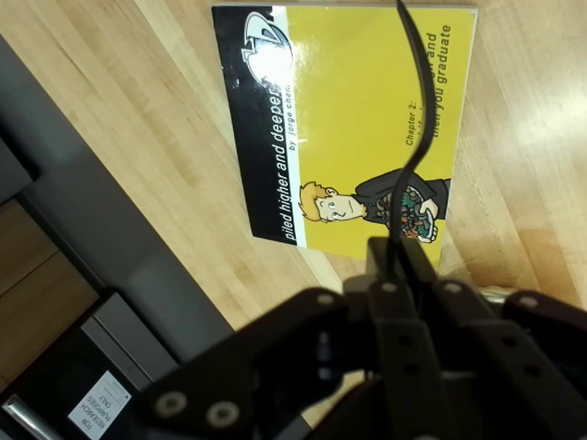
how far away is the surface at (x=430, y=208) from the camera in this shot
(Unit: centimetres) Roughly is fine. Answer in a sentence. The surface at (x=430, y=208) appears at a camera distance of 38 cm.
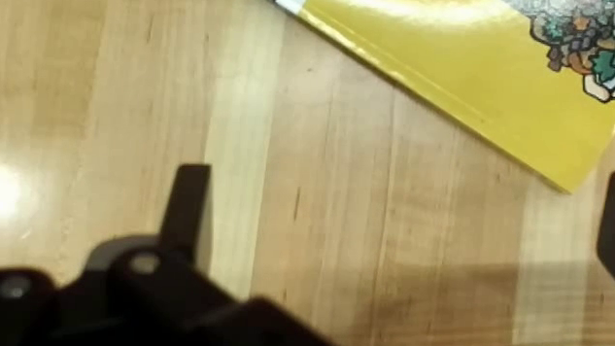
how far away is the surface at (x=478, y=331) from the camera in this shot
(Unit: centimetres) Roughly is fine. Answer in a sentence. The surface at (x=478, y=331) appears at a camera distance of 30 cm.
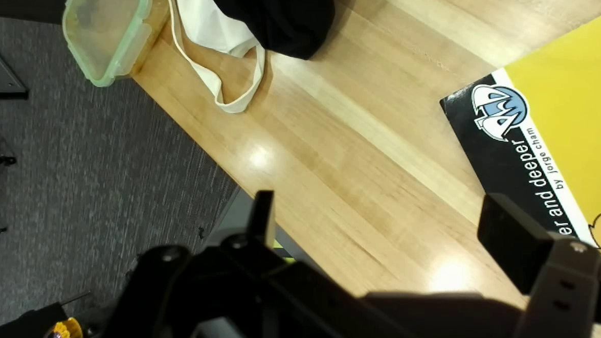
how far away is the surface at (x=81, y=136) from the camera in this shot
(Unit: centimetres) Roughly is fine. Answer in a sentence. The surface at (x=81, y=136) appears at a camera distance of 286 cm.
